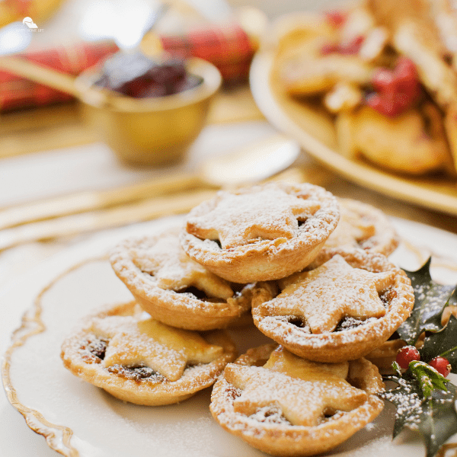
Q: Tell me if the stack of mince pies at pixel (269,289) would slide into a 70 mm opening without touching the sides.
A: No
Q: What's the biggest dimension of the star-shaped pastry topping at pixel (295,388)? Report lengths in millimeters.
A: It's 51 mm long.
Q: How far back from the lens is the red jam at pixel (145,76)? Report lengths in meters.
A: I'd say 0.486 m.
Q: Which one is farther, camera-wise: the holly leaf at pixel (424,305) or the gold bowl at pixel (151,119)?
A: The gold bowl is the more distant one.
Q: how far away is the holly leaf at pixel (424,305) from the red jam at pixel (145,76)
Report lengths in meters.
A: About 0.255 m, straight-line.
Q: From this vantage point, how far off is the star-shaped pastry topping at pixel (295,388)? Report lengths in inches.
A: Close to 10.8 in.
